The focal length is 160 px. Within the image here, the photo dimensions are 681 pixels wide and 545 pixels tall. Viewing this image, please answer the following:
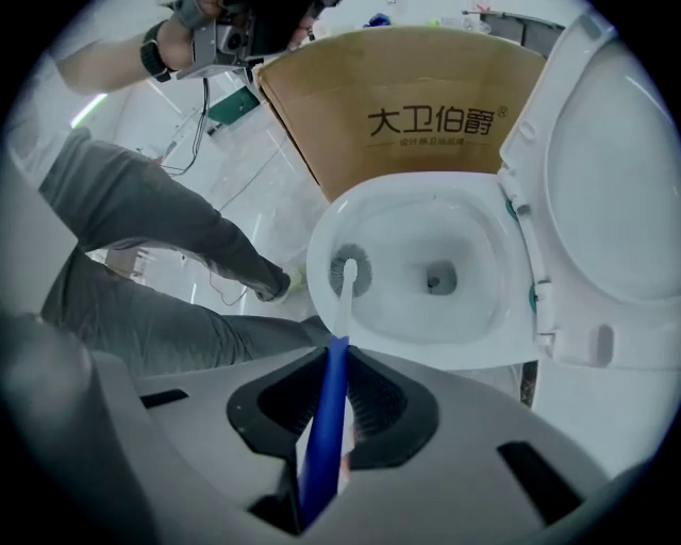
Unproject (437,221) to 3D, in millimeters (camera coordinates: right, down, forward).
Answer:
(231, -115, 338)

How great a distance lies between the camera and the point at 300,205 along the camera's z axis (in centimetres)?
93.0

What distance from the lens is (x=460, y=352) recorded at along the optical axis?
7.26 inches

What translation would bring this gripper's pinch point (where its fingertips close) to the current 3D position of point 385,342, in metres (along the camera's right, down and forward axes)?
(0.076, 0.055, 0.120)

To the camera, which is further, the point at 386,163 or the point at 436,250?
the point at 386,163

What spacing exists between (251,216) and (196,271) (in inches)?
26.41

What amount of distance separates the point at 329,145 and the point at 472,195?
403 mm

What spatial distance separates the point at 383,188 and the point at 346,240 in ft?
0.436

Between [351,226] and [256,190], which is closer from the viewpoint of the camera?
[351,226]

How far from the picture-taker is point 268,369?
0.224 feet

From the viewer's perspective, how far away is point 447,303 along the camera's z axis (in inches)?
13.10

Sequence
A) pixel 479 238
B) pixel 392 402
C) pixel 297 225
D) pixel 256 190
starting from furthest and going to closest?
1. pixel 256 190
2. pixel 297 225
3. pixel 479 238
4. pixel 392 402

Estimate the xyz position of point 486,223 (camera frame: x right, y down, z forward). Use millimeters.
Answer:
(282, -91, 239)

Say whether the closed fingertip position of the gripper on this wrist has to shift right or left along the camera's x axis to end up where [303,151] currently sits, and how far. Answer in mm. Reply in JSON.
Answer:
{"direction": "left", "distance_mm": 107}

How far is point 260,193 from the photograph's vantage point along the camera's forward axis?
3.576 ft

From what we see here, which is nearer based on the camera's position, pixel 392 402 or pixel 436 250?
pixel 392 402

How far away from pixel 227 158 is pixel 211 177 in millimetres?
326

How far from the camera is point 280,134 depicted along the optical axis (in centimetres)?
133.3

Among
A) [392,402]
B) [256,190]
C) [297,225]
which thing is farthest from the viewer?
[256,190]

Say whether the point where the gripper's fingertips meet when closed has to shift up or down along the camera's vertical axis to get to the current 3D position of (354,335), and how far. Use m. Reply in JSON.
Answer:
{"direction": "down", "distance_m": 0.050}

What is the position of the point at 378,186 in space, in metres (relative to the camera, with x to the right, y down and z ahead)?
(0.078, -0.172, 0.304)

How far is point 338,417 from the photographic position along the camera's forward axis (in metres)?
0.071

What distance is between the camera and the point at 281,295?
0.707 m

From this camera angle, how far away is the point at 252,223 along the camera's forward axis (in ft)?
3.318

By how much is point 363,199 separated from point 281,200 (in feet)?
2.860

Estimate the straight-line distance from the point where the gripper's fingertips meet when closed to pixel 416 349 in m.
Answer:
0.167

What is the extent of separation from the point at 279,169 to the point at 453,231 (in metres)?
1.301
